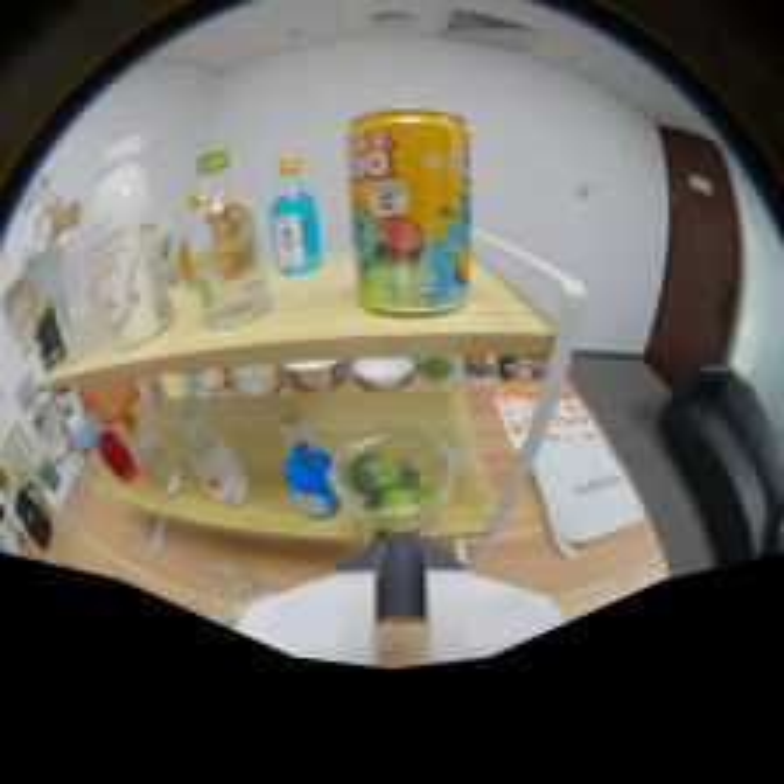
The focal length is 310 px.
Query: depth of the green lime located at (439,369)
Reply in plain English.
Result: It's about 630 millimeters away.
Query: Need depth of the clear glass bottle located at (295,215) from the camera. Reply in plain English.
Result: About 189 millimeters.
